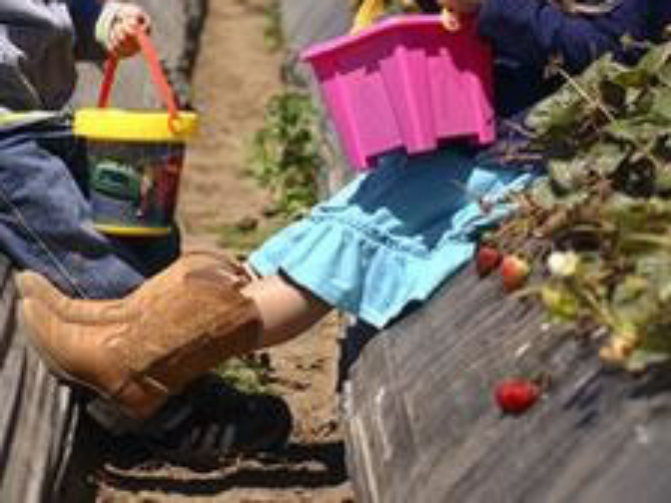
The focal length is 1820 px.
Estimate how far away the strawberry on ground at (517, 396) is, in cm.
323.6
